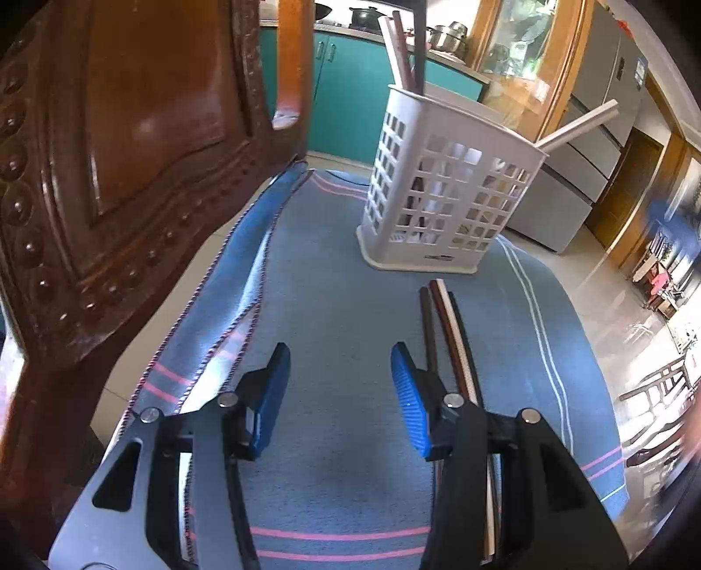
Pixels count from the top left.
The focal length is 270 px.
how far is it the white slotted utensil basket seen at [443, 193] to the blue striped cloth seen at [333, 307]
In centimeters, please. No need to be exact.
Roughly 12 cm in a straight line.
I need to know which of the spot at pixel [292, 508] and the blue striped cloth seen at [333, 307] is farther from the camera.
Probably the blue striped cloth seen at [333, 307].
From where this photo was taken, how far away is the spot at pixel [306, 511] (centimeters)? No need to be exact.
Roughly 10 cm from the viewpoint.
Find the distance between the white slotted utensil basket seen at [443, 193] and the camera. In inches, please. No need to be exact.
Depth: 8 in.
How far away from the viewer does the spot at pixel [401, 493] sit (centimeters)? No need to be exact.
Around 12 cm.
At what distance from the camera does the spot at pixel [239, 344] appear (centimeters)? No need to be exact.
I'd say 16 cm.
